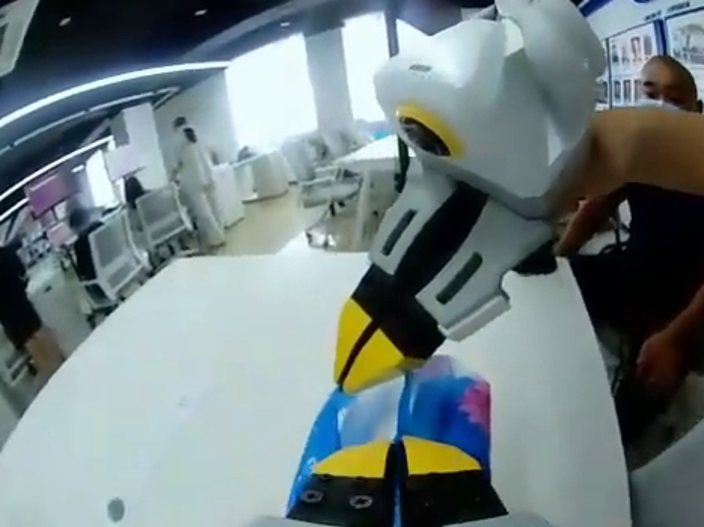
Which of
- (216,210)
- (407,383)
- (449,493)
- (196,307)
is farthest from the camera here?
(216,210)

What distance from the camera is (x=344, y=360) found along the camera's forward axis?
0.526ft

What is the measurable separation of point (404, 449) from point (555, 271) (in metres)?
0.58

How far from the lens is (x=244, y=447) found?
332 mm

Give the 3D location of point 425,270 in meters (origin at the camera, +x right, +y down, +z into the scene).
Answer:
(0.035, 0.003, 0.151)

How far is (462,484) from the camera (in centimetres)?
6.4

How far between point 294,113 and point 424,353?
5.13 metres

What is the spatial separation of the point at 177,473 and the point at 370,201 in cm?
244.4

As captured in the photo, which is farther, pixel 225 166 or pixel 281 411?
pixel 225 166

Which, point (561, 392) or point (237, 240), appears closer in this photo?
point (561, 392)

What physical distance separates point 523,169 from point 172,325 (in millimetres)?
727

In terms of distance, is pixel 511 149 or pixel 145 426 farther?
pixel 145 426

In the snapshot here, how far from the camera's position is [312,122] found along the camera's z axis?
4582 mm

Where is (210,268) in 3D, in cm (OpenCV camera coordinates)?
(-41.3, 0.6, 86.4)

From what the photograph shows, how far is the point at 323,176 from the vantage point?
2930mm

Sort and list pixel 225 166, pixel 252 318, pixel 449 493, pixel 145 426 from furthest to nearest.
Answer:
1. pixel 225 166
2. pixel 252 318
3. pixel 145 426
4. pixel 449 493

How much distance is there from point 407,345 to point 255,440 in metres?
0.31

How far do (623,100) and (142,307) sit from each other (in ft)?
11.90

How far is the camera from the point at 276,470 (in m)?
0.30

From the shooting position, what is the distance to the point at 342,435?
131 millimetres

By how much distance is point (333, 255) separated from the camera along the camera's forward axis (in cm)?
76.0

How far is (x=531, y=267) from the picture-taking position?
0.54 metres

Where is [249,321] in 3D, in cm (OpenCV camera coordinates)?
(-19.7, 10.5, 58.0)
